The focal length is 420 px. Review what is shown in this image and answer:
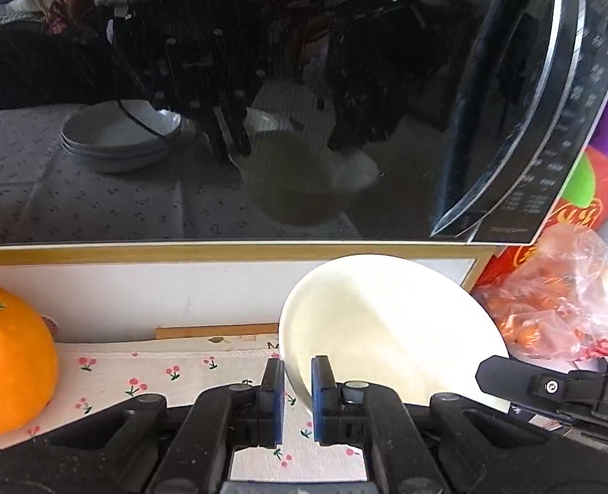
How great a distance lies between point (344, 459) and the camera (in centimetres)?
26.5

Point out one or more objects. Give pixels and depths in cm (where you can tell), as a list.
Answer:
- black glass-fronted microwave (189, 62)
- cherry-print cloth (167, 373): 28.7 cm
- cream bowl (390, 329): 20.8 cm

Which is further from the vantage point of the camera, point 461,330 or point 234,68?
point 461,330

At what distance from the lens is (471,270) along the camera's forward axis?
39.1 centimetres

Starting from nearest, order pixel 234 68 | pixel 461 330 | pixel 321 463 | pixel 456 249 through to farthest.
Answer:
pixel 234 68 < pixel 461 330 < pixel 321 463 < pixel 456 249

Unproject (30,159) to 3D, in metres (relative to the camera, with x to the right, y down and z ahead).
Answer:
(-0.132, -0.045, 0.166)

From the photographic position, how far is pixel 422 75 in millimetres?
195

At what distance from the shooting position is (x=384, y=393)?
0.10 meters

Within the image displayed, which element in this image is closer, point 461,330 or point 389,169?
point 461,330

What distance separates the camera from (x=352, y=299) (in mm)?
208

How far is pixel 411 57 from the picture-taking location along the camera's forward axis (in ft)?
0.61

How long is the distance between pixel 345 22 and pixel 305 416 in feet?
0.84

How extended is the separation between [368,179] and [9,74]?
7.68 inches

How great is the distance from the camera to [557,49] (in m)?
0.16

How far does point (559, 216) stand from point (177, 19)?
0.51 m

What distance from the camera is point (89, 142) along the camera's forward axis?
0.17 metres

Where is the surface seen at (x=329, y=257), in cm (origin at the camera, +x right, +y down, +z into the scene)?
(2.0, 0.9, 32.8)
